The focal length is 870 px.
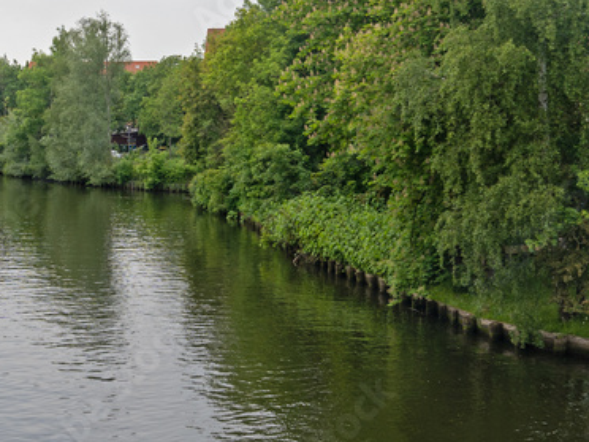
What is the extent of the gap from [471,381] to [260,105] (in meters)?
33.2

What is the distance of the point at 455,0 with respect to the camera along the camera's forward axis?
31248 mm

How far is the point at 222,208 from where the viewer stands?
6943cm

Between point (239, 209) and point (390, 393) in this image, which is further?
point (239, 209)

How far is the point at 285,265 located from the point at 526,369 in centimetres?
2088

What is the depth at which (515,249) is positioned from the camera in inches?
1191

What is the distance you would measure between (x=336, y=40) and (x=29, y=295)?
20.9m

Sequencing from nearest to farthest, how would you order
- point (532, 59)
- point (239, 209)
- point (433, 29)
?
1. point (532, 59)
2. point (433, 29)
3. point (239, 209)

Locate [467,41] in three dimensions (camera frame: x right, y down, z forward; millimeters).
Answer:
(5387, -5694, 28320)

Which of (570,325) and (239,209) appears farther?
(239,209)

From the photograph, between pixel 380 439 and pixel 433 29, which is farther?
pixel 433 29

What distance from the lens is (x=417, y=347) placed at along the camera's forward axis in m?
31.6

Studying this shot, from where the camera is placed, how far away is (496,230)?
28964 mm

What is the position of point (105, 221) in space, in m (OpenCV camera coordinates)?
(-14.33, 0.00, 64.40)

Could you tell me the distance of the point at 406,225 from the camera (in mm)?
35358

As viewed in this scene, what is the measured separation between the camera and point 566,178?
29752 mm

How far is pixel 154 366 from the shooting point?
1088 inches

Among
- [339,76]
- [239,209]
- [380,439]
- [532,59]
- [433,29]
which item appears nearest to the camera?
[380,439]

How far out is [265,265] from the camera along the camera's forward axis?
156 ft

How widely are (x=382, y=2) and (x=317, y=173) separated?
17433 mm

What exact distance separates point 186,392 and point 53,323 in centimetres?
961

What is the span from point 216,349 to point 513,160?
11.6 metres

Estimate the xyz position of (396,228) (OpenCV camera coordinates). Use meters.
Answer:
(4.19, 0.30, 37.78)
